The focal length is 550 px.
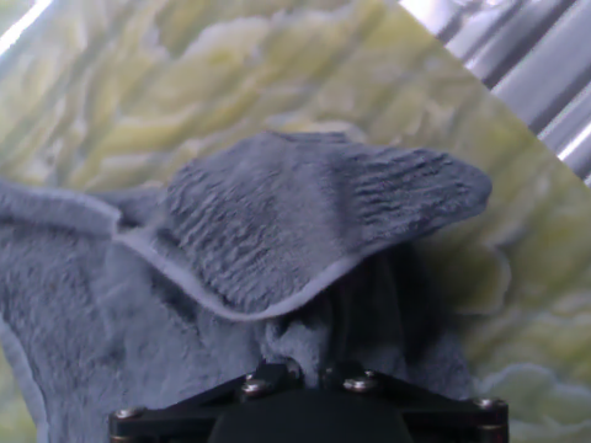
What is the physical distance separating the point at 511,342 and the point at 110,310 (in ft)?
0.823

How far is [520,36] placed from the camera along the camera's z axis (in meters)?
0.336

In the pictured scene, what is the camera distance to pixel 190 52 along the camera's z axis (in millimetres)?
362

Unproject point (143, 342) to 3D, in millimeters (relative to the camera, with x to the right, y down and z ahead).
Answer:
(-92, 74, 344)

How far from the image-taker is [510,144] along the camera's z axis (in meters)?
0.341

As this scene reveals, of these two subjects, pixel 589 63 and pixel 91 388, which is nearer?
pixel 589 63

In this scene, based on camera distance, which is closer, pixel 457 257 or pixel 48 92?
pixel 457 257

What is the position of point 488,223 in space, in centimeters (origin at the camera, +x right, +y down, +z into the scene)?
(12.1, 0.1, 34.5)

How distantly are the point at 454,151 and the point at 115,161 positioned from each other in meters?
0.221

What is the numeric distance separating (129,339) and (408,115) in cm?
22.1

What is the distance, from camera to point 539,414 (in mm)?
350

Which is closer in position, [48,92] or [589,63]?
[589,63]

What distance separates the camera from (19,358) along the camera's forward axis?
0.368 m

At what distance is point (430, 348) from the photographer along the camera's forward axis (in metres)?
0.338

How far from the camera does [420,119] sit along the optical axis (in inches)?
13.64

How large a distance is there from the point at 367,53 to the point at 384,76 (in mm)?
18

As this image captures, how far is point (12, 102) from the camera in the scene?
38.1 cm

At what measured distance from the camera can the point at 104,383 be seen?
1.164 ft

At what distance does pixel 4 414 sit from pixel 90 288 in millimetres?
129

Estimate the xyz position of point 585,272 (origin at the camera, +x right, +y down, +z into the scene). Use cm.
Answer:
(18.0, 3.2, 34.0)
